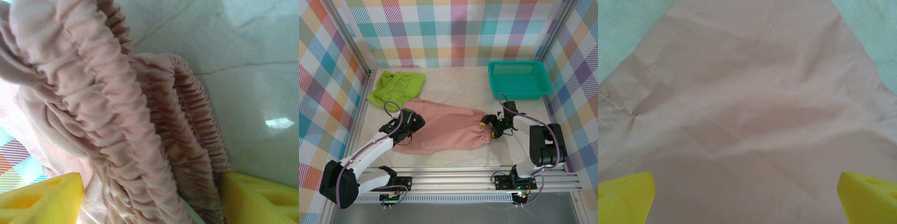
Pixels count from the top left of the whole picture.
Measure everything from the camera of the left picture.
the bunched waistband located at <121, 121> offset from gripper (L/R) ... Left 1.1 cm.
